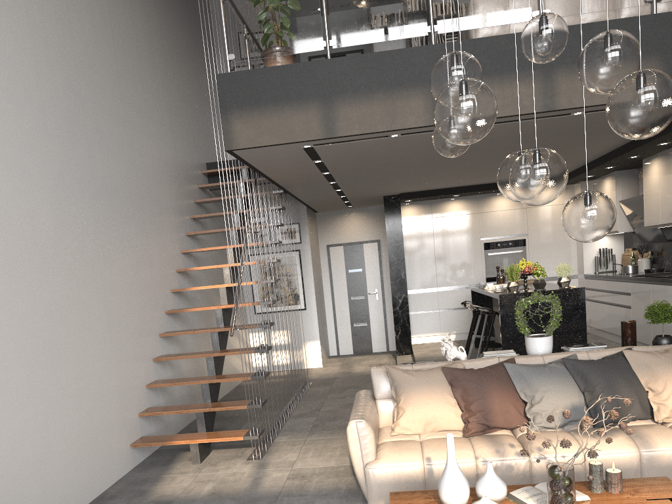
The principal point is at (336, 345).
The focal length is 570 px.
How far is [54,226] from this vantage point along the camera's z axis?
428 cm

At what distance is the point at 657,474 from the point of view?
3468 millimetres

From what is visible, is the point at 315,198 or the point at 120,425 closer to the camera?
the point at 120,425

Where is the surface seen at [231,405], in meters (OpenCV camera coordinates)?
(-0.97, 0.55, 5.33)

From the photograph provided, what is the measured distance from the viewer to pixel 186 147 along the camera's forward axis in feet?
24.0

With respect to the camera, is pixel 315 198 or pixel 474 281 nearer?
pixel 315 198

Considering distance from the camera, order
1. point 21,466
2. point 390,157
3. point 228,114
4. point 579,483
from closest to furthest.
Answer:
point 579,483 < point 21,466 < point 228,114 < point 390,157

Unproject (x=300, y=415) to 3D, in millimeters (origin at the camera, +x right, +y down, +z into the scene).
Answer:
(-397, 794, 6495)

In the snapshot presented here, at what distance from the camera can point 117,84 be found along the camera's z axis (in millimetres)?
5506

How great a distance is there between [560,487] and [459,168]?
5185 millimetres

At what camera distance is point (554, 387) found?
3951mm

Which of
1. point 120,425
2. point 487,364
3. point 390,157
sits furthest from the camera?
point 390,157

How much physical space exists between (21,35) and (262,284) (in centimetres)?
564

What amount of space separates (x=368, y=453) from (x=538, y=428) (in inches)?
46.3

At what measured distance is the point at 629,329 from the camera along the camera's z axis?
4.53m

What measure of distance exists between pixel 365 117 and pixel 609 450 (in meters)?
3.04

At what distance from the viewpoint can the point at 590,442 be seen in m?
3.57

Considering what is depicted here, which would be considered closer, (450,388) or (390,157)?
(450,388)

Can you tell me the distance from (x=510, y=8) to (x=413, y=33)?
759 mm

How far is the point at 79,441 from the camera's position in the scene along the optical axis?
14.3 feet

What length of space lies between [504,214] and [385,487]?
6665 millimetres

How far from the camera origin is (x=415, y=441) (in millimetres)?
3905

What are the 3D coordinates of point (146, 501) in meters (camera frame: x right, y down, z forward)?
(-1.44, 1.18, 4.36)
